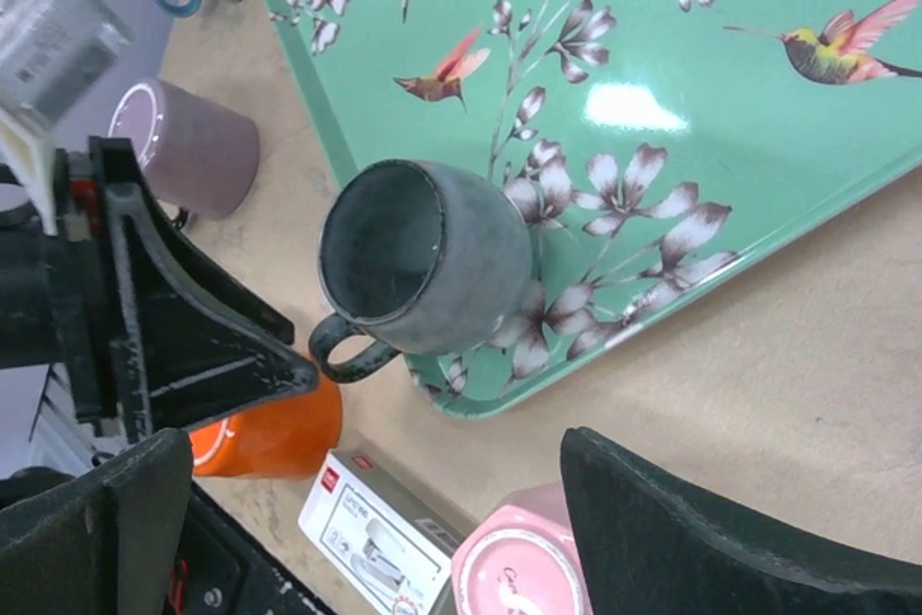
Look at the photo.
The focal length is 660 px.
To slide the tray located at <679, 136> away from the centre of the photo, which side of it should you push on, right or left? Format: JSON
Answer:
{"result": "left"}
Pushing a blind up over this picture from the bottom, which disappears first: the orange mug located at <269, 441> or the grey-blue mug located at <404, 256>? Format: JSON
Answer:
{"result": "the orange mug"}
